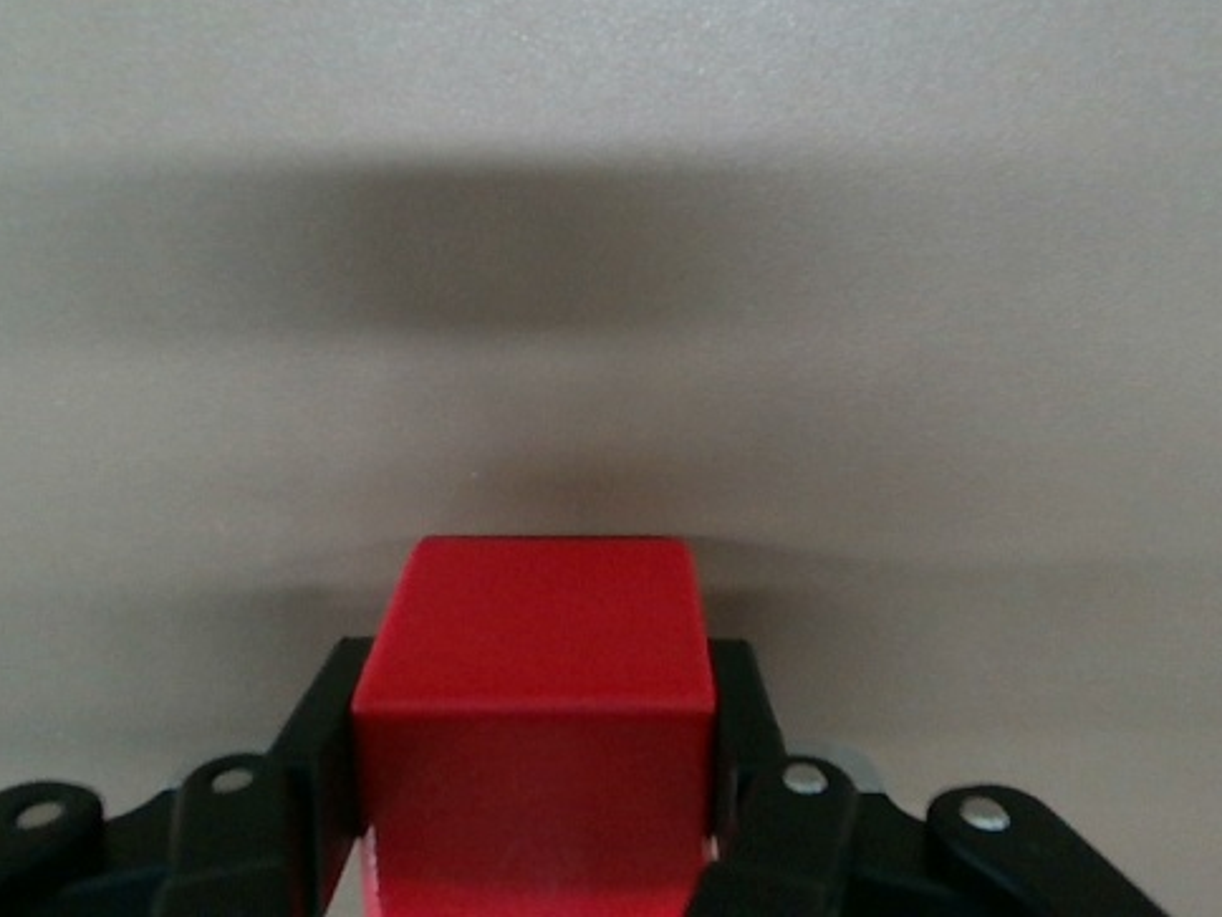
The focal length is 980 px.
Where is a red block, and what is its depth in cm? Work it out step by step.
Position in the image: (536, 683)
Edges: (354, 727), (710, 727)
Apparent size = 710 - 354 = 356 px
Actual size ≈ 4.8 cm
Depth = focal length × actual size / apparent size = 980 × 4.8 / 356 = 13.2 cm
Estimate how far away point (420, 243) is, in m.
0.164
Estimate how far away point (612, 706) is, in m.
0.131
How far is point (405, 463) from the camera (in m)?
0.174
